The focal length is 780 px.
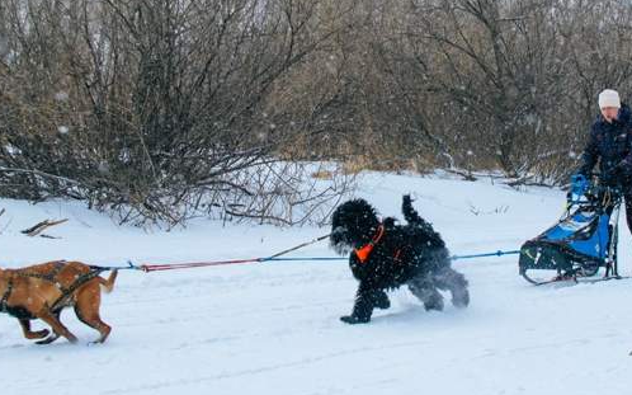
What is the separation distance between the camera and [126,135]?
1088cm

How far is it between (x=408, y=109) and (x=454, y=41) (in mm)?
2012

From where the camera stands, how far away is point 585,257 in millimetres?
7350

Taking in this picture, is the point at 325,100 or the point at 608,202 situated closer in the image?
the point at 608,202

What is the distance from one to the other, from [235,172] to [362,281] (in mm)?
6093

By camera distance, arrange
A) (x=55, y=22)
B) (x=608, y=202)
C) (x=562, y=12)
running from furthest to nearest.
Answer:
1. (x=562, y=12)
2. (x=55, y=22)
3. (x=608, y=202)

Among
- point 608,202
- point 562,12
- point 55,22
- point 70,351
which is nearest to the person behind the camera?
point 70,351

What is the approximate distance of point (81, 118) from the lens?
10638 mm

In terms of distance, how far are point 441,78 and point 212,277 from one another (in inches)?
445

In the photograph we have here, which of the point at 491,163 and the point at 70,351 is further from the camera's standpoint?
the point at 491,163

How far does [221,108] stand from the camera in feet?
37.6

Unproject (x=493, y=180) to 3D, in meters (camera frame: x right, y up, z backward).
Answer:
(3.73, 0.35, -16.44)

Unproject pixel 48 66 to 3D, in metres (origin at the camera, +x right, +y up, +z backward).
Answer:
(-3.68, 1.80, -10.84)

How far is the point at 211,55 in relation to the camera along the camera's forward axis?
11215 mm

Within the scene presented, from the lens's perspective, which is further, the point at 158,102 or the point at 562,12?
the point at 562,12

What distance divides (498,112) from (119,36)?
9.34 meters

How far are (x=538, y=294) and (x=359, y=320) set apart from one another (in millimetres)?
1899

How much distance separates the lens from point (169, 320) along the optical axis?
6093 mm

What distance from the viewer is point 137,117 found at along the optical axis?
10660 millimetres

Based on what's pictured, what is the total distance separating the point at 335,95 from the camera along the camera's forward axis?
12.2 m

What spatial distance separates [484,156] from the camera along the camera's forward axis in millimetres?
17434

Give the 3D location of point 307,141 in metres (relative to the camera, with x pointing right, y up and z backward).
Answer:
(-0.12, 0.84, -11.81)

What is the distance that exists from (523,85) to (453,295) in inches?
464
